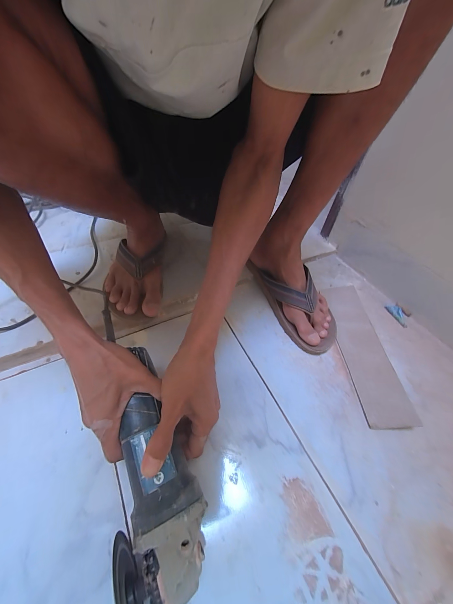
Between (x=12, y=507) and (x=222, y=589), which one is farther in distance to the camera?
(x=12, y=507)

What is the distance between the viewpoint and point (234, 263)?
0.304 meters

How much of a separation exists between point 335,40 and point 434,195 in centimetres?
30.9

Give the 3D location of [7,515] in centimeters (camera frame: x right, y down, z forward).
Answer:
(-26.2, 25.6, 28.4)

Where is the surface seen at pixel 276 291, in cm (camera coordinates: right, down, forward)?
(10.1, -2.0, 47.7)

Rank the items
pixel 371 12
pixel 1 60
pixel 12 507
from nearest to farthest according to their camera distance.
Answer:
pixel 1 60
pixel 371 12
pixel 12 507

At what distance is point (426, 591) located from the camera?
0.847 ft

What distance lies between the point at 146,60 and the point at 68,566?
1.573 ft

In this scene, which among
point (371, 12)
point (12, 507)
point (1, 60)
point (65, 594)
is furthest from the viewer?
point (12, 507)

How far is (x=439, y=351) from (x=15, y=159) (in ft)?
2.163

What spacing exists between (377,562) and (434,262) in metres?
0.447

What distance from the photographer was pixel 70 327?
0.273m

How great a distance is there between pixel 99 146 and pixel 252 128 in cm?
17.8

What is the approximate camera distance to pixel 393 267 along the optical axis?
0.507 metres

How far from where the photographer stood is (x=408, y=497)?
0.310 meters

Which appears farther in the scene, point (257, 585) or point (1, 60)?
point (257, 585)

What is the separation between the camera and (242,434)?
0.349m

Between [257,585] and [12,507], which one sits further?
[12,507]

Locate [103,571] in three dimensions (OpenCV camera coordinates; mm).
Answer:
(-133, 293, 258)

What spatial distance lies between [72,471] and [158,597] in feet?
0.587

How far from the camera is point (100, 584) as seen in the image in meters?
0.252

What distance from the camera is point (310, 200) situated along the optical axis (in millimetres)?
376

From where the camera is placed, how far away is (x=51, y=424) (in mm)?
341
